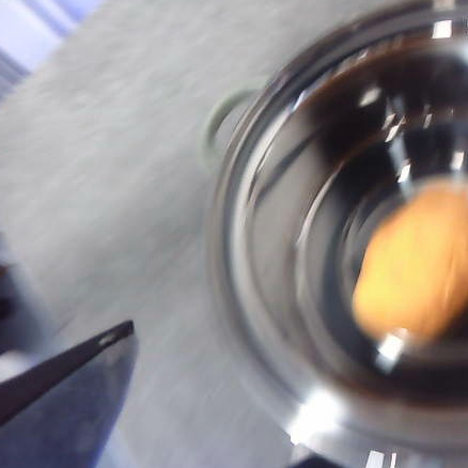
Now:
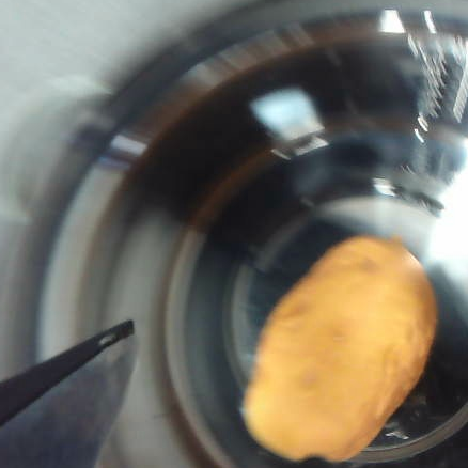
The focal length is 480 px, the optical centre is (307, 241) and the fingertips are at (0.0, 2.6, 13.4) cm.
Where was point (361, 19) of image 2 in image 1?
[421, 31]
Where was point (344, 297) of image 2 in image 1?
[423, 228]
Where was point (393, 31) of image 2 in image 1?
[443, 37]
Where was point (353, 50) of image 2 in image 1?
[420, 55]
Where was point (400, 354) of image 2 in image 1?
[461, 259]
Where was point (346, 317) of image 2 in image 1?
[423, 237]
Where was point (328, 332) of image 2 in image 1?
[411, 247]
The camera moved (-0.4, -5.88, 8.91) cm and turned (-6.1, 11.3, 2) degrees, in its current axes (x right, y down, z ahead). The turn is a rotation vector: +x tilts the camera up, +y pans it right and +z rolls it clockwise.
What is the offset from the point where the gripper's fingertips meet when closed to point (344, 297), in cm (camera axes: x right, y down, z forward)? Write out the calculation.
Same point in image 1: (423, 228)
Lens distortion: small
With the camera's turn undone = (423, 228) rotated by (6.1, -11.3, -2) degrees = (325, 175)
Parallax in y = 175 - 297 = -122 px
Pixels from centre = 175 - 241 = -66 px
Depth = (focal length * move down - pixels from centre * move ahead) / parallax = (480 * (-5.88) - (-66) * 8.91) / (-122) = (-2822.4 - (-588.06)) / (-122) = -2234.34 / (-122) = 18.3 cm
Right of the camera = (x - centre x) * depth / focal length = (344 - 307) * 18.3 / 480 = 1.4 cm
Down from the camera = (y - centre y) * depth / focal length = (297 - 241) * 18.3 / 480 = 2.1 cm
From the fingertips = (right, down, depth) - fingertips = (1.4, 2.1, 18.3) - (0.0, 2.6, 13.4) = (1.4, -0.5, 4.9) cm
Is that point where the fingertips would close? no
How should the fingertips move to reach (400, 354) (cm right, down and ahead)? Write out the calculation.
Same point in image 1: (461, 259)
Lens distortion: small
With the camera's turn undone = (461, 259) rotated by (6.1, -11.3, -2) degrees = (361, 204)
Parallax in y = 204 - 354 = -150 px
Pixels from centre = 204 - 241 = -37 px
Depth = (focal length * move down - pixels from centre * move ahead) / parallax = (480 * (-5.88) - (-37) * 8.91) / (-150) = (-2822.4 - (-329.67)) / (-150) = -2492.73 / (-150) = 16.6 cm
Right of the camera = (x - centre x) * depth / focal length = (400 - 307) * 16.6 / 480 = 3.2 cm
Down from the camera = (y - centre y) * depth / focal length = (354 - 241) * 16.6 / 480 = 3.9 cm
From the fingertips = (right, down, depth) - fingertips = (3.2, 3.9, 16.6) - (0.0, 2.6, 13.4) = (3.2, 1.3, 3.2) cm
Is that point where the fingertips would close? no
